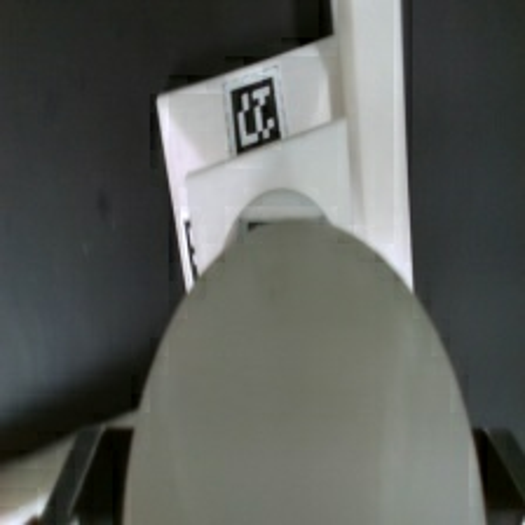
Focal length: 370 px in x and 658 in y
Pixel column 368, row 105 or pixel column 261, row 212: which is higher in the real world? It's pixel column 261, row 212.
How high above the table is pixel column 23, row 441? Its height is 0.0 cm.
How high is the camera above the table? It's 18.9 cm up.
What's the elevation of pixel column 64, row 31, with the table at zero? Its height is 0.0 cm.
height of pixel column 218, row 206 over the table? Its height is 6.2 cm.
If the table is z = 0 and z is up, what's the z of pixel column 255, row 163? Its height is 6.2 cm.
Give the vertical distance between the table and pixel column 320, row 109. It's 1.6 cm up.
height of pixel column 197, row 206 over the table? Its height is 6.2 cm.
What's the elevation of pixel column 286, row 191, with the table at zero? Its height is 6.3 cm.
